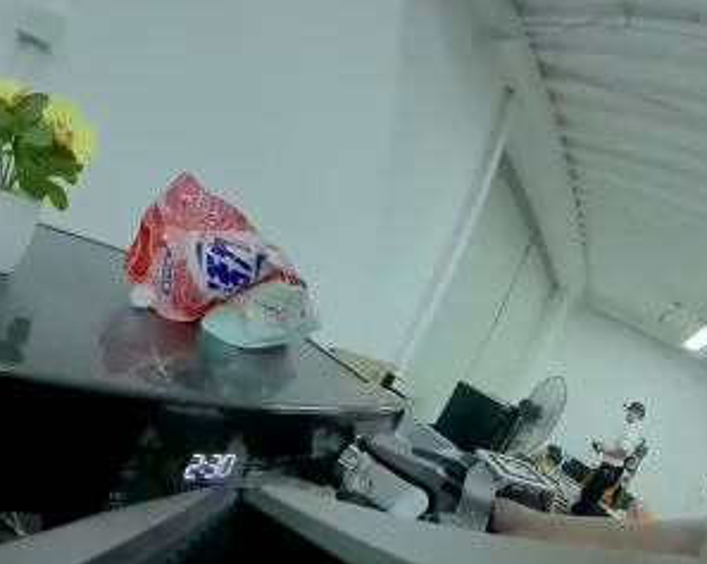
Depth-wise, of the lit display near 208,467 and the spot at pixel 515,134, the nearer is the lit display near 208,467.
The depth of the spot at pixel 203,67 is 815 millimeters.
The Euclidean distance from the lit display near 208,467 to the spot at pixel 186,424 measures 45 millimeters.
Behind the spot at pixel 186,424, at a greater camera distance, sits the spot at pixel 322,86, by 921 millimeters.
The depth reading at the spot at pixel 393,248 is 1660 millimeters.
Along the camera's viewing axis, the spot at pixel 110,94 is 666 millimeters out.
